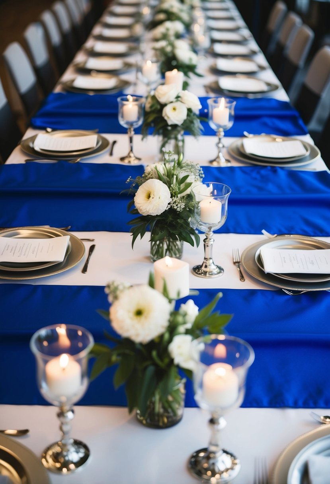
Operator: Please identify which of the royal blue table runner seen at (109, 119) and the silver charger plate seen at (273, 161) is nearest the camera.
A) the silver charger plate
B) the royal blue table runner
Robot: A) the silver charger plate
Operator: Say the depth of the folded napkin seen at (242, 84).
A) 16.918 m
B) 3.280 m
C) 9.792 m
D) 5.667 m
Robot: B) 3.280 m
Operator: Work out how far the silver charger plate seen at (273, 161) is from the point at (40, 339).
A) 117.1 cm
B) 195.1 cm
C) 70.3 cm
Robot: A) 117.1 cm
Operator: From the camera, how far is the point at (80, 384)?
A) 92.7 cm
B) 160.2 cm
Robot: B) 160.2 cm
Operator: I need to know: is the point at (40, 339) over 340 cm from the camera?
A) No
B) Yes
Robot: A) No
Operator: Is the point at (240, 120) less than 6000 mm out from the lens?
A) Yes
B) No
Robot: A) Yes
